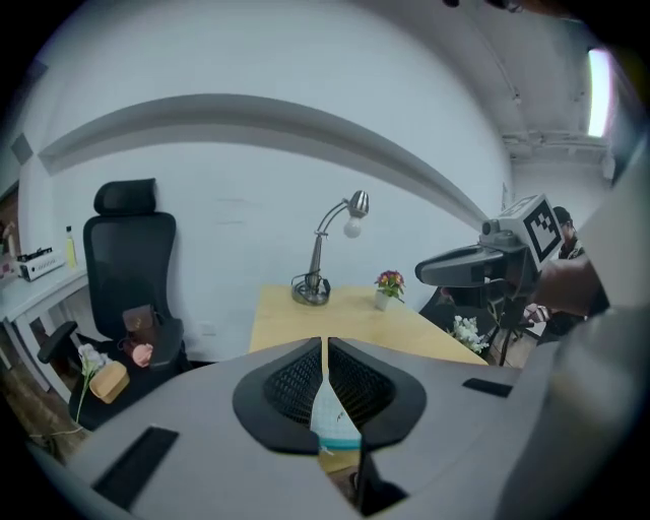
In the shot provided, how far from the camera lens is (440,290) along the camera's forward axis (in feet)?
3.041

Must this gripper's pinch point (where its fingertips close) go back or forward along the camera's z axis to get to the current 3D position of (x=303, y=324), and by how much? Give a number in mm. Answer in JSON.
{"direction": "forward", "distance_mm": 304}

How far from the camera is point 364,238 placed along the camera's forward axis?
2.936 feet

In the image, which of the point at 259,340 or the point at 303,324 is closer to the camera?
the point at 259,340

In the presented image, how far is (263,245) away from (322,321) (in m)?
0.477

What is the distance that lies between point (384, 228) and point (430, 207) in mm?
499

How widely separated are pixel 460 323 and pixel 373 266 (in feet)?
1.991

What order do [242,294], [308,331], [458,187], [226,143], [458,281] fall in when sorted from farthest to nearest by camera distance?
[458,187], [242,294], [226,143], [308,331], [458,281]

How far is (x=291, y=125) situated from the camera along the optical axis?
23.02 inches

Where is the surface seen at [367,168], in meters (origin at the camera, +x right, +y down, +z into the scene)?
(0.241, -0.529, 0.774)

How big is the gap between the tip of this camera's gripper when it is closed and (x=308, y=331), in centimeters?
31.4

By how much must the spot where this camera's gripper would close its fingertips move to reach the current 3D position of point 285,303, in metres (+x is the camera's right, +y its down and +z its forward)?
(-0.144, 0.094, 0.407)

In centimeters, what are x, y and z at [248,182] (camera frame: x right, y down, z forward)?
(-34.7, -36.0, 61.0)

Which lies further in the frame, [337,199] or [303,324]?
[337,199]

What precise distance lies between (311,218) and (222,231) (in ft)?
1.419

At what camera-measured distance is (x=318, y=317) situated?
46.3 cm

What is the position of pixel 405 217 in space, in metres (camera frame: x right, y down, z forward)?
(0.559, -0.300, 0.965)

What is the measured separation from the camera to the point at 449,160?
0.791 meters

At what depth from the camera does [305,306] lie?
0.516 metres

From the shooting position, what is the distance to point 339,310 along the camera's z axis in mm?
526

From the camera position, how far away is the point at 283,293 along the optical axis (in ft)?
1.931

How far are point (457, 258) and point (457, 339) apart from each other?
0.769m

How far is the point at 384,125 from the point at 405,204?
521 mm

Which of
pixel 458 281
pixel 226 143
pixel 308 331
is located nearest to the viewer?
pixel 458 281

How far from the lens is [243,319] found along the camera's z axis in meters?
0.780

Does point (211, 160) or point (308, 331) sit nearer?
point (308, 331)

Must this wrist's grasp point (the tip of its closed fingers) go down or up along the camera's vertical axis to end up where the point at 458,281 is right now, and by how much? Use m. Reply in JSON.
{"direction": "up", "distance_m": 0.030}
